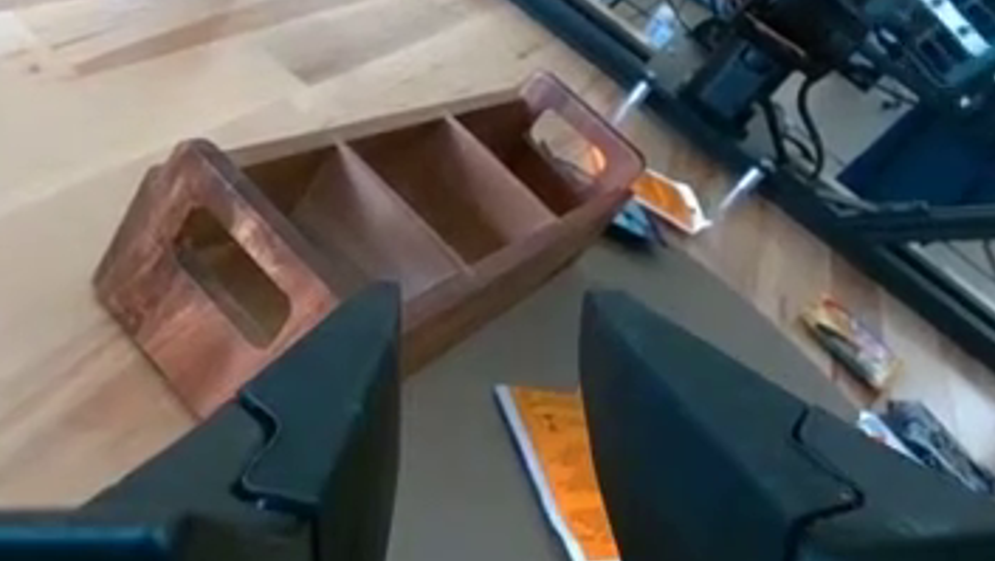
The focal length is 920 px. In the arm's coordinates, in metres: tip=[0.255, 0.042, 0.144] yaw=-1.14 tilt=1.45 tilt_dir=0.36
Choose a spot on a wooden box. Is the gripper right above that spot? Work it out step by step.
Wooden box: at (449, 198)
Going straight down, the gripper lands: below the picture
Error right in the picture ≈ 0.059 m
Error up in the picture ≈ 0.236 m
Picture right, in the arm's axes = (cos(yaw), sin(yaw)) = (cos(-1.14), sin(-1.14)) = (0.418, -0.909)
Picture up, in the arm's axes = (-sin(yaw), cos(yaw)) = (0.909, 0.418)
Move = error right * picture right + error up * picture up = 0.059 * (0.418, -0.909) + 0.236 * (0.909, 0.418) = (0.239, 0.045) m
New position = tip + move = (0.255, 0.042) + (0.239, 0.045) = (0.494, 0.087) m
Length of the move = sqrt(0.239^2 + 0.045^2) = 0.243 m
Lined up (within 0.02 m)? 0.243 >= 0.02, so no
